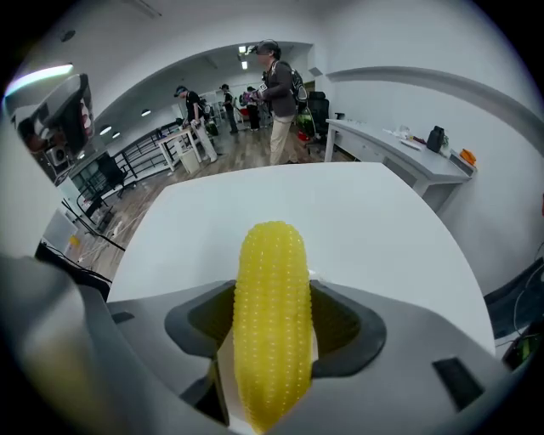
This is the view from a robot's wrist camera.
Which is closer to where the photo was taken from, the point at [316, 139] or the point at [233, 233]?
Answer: the point at [233, 233]
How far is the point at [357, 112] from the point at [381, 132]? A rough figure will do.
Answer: 5 feet
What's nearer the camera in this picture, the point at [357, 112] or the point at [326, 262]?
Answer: the point at [326, 262]
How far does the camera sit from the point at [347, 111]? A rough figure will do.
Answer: 6 feet
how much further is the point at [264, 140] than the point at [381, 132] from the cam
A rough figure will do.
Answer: 7 feet
